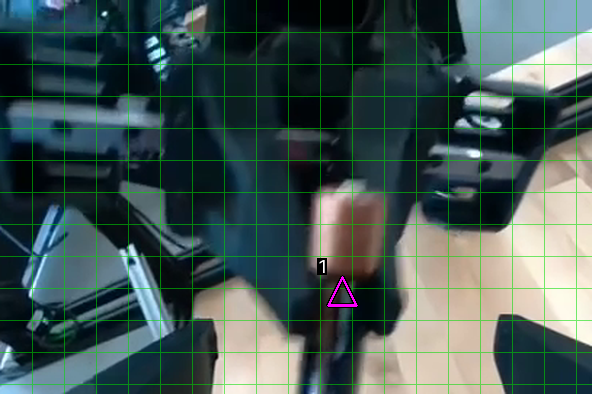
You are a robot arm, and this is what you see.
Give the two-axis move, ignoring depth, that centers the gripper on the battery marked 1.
0.005 m left and 0.016 m up should do it.
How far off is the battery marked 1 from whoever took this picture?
0.096 m.
